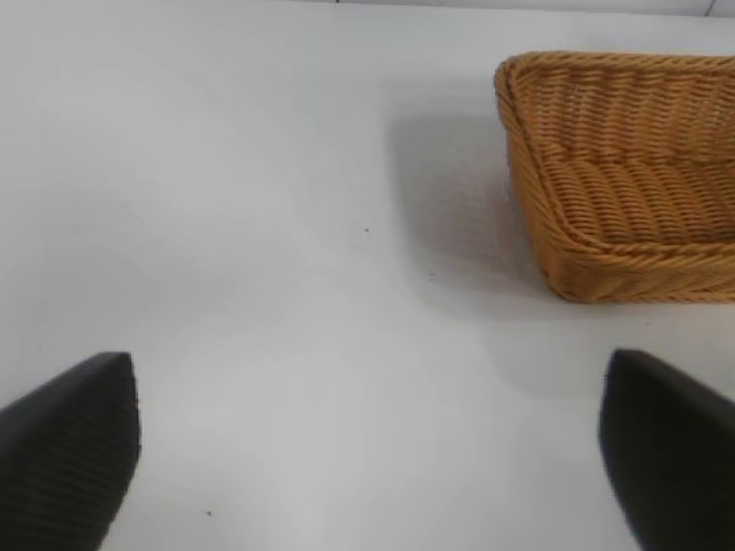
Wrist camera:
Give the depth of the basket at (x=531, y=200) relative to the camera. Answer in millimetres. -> The camera is 421 millimeters from the basket at (x=531, y=200).
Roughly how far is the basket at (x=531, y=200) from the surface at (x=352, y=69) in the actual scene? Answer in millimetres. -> Roughly 252 millimeters in a straight line.
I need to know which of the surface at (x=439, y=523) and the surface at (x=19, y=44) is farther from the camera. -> The surface at (x=19, y=44) is further.
